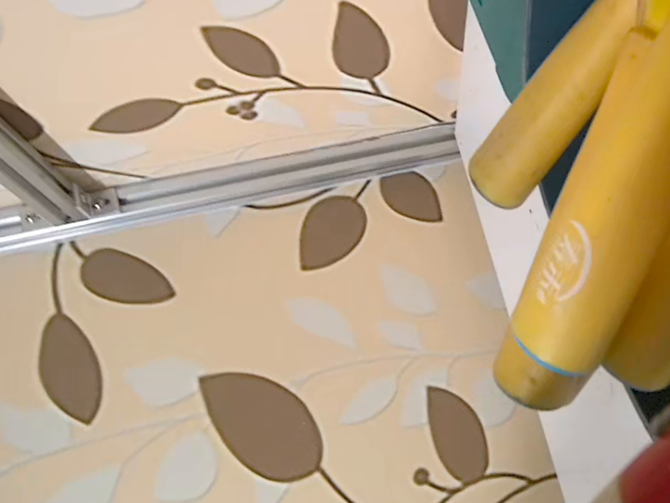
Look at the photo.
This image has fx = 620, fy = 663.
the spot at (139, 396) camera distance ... 29.6 in
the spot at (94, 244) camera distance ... 32.2 in
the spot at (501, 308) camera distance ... 28.5 in
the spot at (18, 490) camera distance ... 29.1 in
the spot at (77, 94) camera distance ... 25.9 in
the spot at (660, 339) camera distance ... 5.3 in
